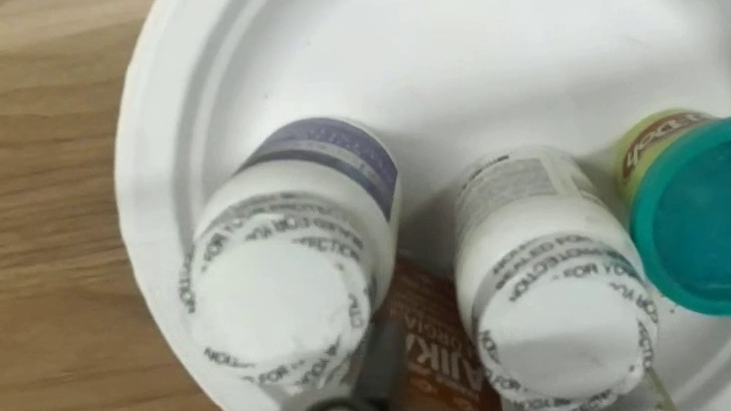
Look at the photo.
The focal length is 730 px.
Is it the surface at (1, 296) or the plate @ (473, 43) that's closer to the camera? plate @ (473, 43)
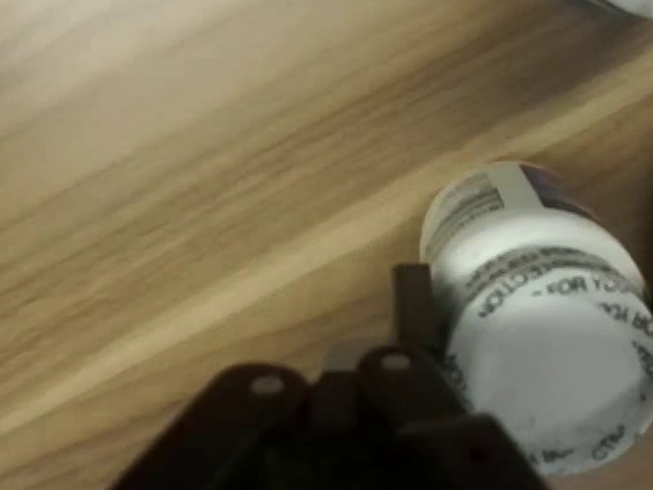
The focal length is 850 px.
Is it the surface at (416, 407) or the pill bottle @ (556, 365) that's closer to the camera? surface at (416, 407)
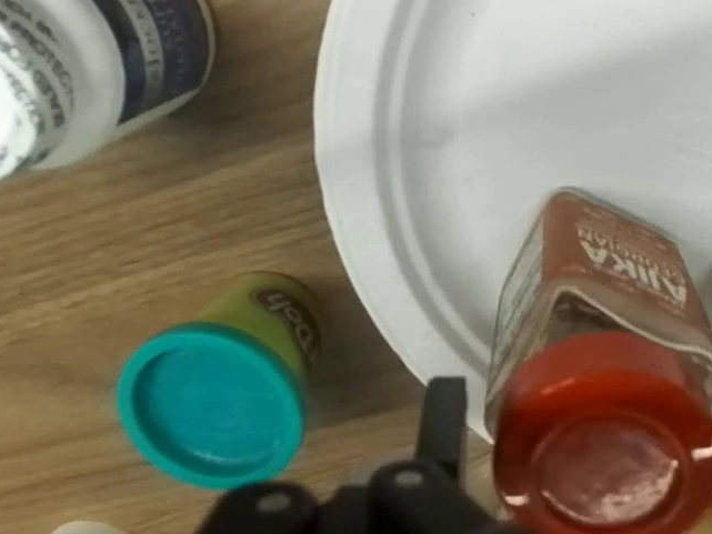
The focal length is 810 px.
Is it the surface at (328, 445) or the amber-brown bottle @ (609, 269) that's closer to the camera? amber-brown bottle @ (609, 269)
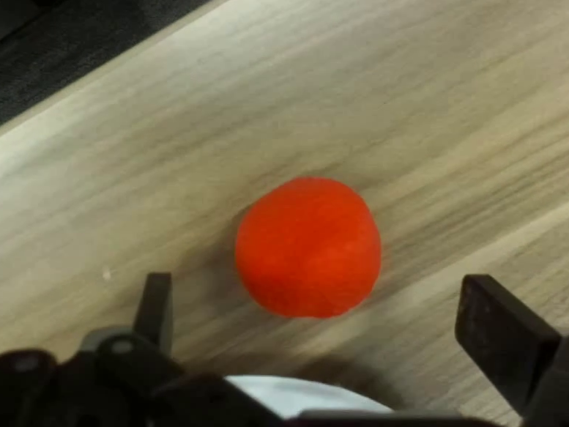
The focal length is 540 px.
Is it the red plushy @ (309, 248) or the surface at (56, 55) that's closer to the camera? red plushy @ (309, 248)
